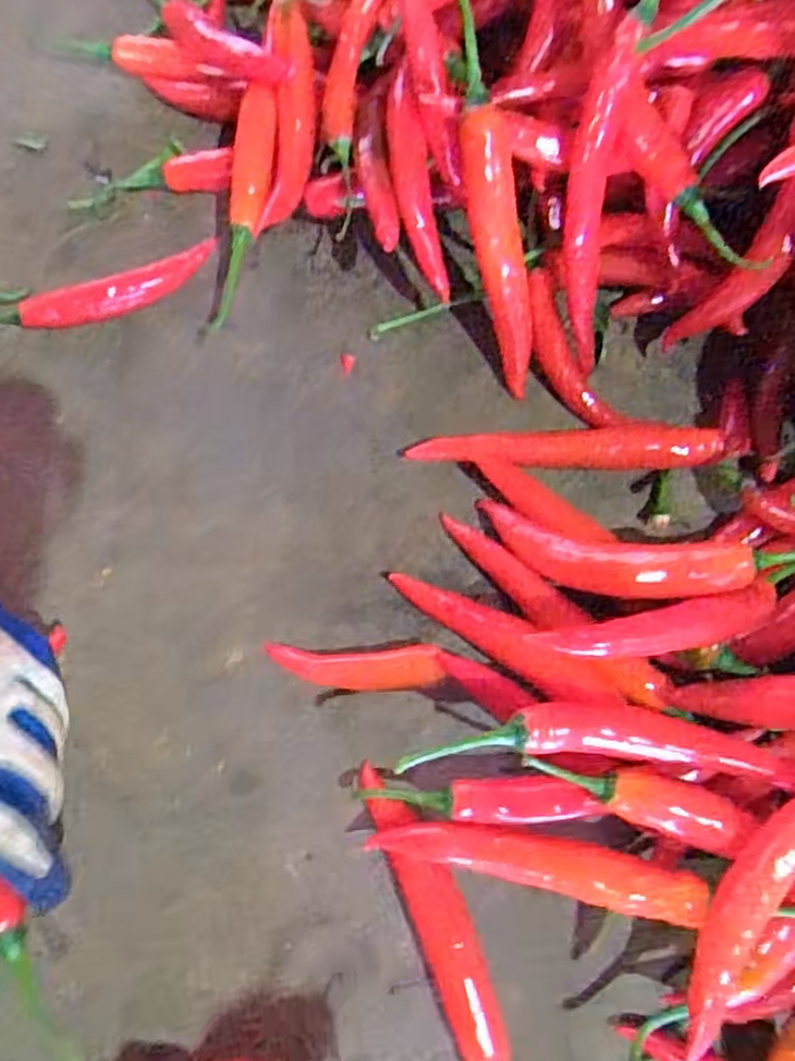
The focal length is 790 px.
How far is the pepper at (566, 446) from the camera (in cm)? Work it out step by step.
Edges: (404, 448), (732, 448)
Physical span ≈ 16.0 cm
Span in the image = 732 - 404 = 328 px
Depth = focal length × physical span / span in the image = 790 × 16.0 / 328 = 38.5 cm
